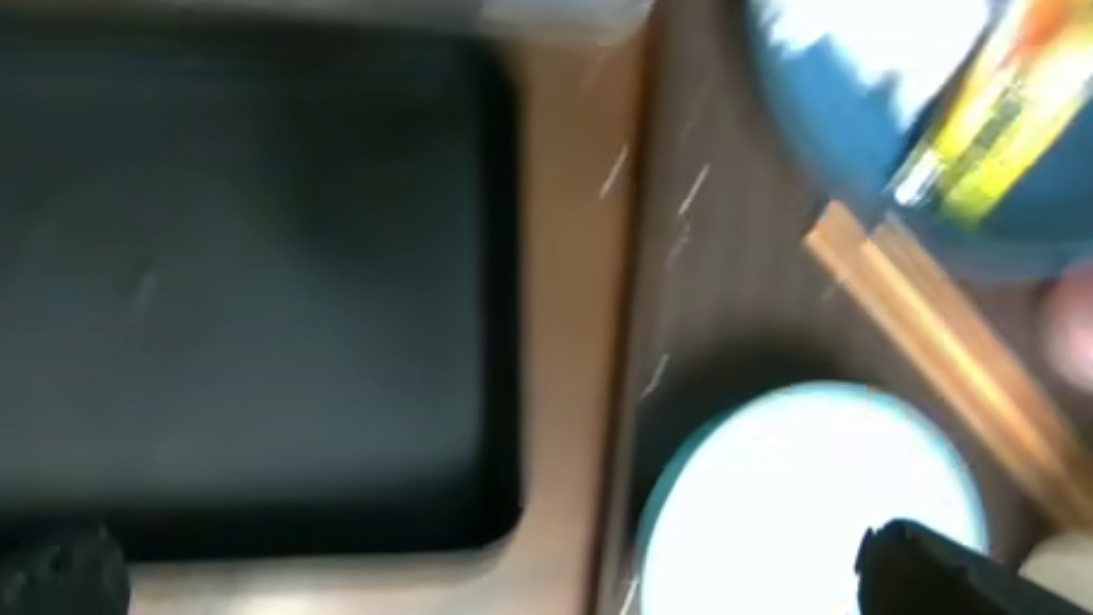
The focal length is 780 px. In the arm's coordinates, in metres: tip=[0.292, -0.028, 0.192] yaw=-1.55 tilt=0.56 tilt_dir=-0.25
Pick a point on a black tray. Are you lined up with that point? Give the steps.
Black tray: pixel (123, 265)
Going straight down, the gripper lands at: (396, 417)
Error right in the image ~ -0.100 m
Error up in the image ~ 0.055 m
Image right, in the arm's axes = (cos(yaw), sin(yaw)) = (cos(-1.55), sin(-1.55)) = (0.021, -1.000)
Image up, in the arm's axes = (-sin(yaw), cos(yaw)) = (1.000, 0.021)
Move = error right * image right + error up * image up = -0.100 * (0.021, -1.000) + 0.055 * (1.000, 0.021) = (0.053, 0.101) m
New position = tip + move = (0.292, -0.028) + (0.053, 0.101) = (0.345, 0.073) m
Length of the move = sqrt(0.053**2 + 0.101**2) = 0.114 m
Lined up (within 0.02 m)? 0.114 >= 0.02, so no
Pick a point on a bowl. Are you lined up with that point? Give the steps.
Bowl: pixel (805, 527)
Going straight down, the gripper lands at: (396, 417)
Error right in the image ~ 0.165 m
Error up in the image ~ -0.045 m
Image right, in the arm's axes = (cos(yaw), sin(yaw)) = (cos(-1.55), sin(-1.55)) = (0.021, -1.000)
Image up, in the arm's axes = (-sin(yaw), cos(yaw)) = (1.000, 0.021)
Move = error right * image right + error up * image up = 0.165 * (0.021, -1.000) + (-0.045) * (1.000, 0.021) = (-0.042, -0.166) m
New position = tip + move = (0.292, -0.028) + (-0.042, -0.166) = (0.250, -0.194) m
Length of the move = sqrt((-0.042)**2 + (-0.166)**2) = 0.171 m
Lined up (within 0.02 m)? 0.171 >= 0.02, so no
